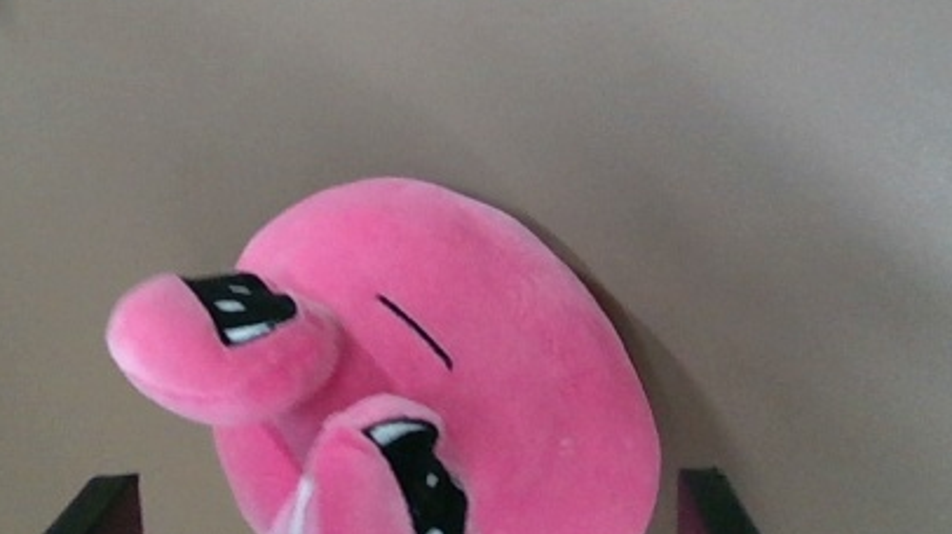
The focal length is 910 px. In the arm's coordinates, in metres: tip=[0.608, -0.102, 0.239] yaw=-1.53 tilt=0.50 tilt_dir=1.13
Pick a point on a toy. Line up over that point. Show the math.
Toy: at (420, 396)
Spot straight below the gripper: (691, 351)
Error right in the image ~ -0.051 m
Error up in the image ~ -0.001 m
Image right, in the arm's axes = (cos(yaw), sin(yaw)) = (cos(-1.53), sin(-1.53)) = (0.041, -0.999)
Image up, in the arm's axes = (-sin(yaw), cos(yaw)) = (0.999, 0.041)
Move = error right * image right + error up * image up = -0.051 * (0.041, -0.999) + (-0.001) * (0.999, 0.041) = (-0.003, 0.051) m
Goal = tip + move = (0.608, -0.102) + (-0.003, 0.051) = (0.605, -0.051) m
Length of the move = sqrt((-0.003)**2 + 0.051**2) = 0.051 m
Lined up to begin with (within 0.02 m)? 0.051 >= 0.02, so no
